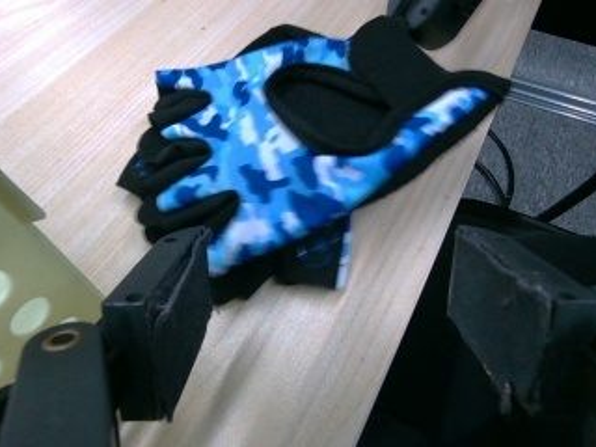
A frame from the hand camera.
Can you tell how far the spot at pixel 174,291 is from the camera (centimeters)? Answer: 7.4 centimeters
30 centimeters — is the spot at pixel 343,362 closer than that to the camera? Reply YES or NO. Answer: YES
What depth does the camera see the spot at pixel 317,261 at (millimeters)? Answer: 133 millimeters
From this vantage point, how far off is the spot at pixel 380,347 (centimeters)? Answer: 12.6 centimeters
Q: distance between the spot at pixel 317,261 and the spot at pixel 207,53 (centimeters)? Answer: 13.1 centimeters
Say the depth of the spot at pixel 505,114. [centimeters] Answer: 116.0 centimeters
